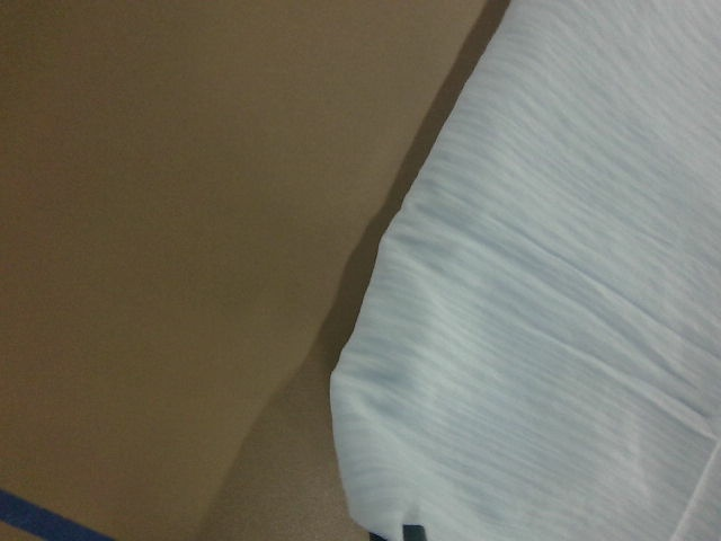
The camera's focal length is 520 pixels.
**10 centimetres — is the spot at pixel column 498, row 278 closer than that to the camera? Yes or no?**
no

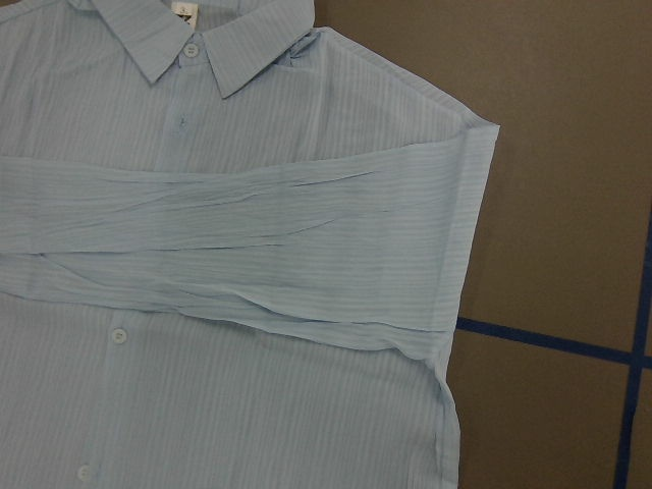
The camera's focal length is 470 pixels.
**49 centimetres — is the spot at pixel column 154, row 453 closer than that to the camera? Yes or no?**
yes

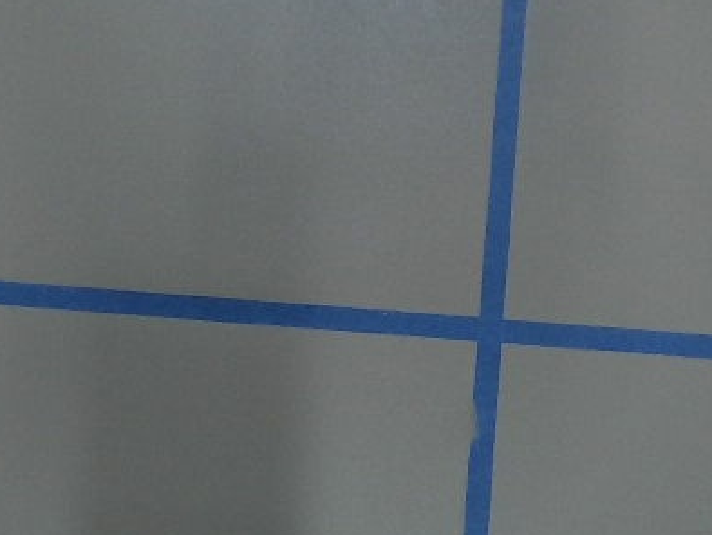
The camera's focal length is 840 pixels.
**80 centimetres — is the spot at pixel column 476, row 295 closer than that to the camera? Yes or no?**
yes

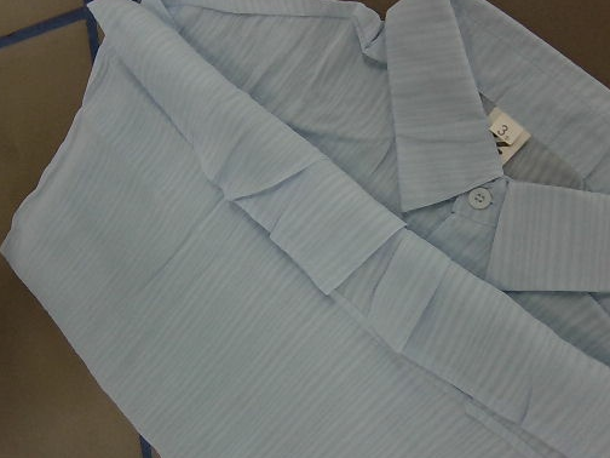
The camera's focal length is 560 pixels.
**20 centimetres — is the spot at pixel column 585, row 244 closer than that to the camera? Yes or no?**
no

